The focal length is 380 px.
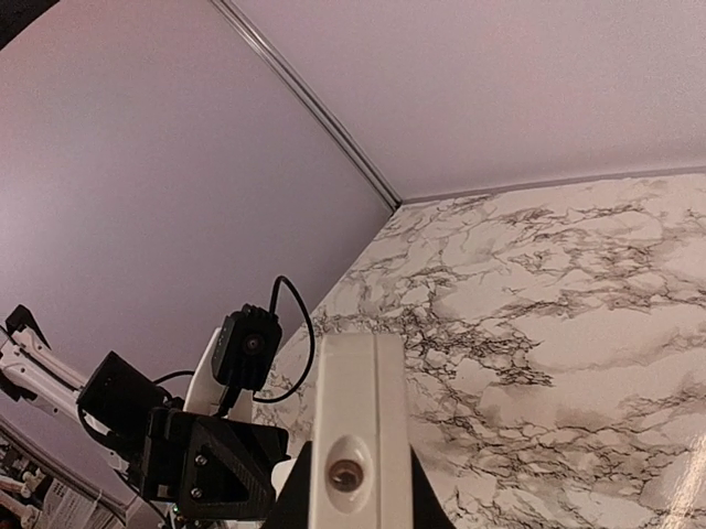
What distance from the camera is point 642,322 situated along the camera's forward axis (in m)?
0.282

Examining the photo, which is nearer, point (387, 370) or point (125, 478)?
point (387, 370)

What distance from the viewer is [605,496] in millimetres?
203

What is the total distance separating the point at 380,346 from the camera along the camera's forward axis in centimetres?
6.5

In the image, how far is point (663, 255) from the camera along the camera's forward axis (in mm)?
306

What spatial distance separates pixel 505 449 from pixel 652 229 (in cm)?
29.5

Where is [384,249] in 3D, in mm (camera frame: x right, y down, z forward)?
(83, -26, 782)

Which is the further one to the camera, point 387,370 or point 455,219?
point 455,219

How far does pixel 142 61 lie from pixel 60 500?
4.183 ft

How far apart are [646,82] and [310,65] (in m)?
0.669

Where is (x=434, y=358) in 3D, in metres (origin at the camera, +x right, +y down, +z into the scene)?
(0.112, 0.121, 0.456)

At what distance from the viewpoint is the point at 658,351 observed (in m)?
0.251

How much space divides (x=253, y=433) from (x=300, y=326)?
62.2 cm

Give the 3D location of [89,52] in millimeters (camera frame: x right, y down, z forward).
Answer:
(-559, -461, 617)

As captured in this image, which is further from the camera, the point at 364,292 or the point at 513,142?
the point at 364,292

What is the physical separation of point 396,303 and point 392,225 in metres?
0.281

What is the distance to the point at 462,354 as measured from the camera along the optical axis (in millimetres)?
428

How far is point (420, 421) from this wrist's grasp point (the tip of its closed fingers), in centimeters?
33.7

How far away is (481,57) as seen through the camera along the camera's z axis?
49.1 cm

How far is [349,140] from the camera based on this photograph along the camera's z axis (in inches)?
35.29

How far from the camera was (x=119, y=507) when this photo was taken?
643mm

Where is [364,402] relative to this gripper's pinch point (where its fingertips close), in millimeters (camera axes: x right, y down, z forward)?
(1, -29, -36)

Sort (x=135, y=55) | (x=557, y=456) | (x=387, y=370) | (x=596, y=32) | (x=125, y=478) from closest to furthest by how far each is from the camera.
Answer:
(x=387, y=370) → (x=557, y=456) → (x=596, y=32) → (x=125, y=478) → (x=135, y=55)

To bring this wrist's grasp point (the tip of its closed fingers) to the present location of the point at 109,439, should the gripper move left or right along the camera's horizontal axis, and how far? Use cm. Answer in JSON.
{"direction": "left", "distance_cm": 22.5}

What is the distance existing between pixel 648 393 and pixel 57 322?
917mm

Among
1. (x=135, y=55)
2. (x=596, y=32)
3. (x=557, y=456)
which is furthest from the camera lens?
(x=135, y=55)

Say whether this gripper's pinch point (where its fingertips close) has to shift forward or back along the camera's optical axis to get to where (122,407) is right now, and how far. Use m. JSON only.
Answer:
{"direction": "forward", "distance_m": 0.153}
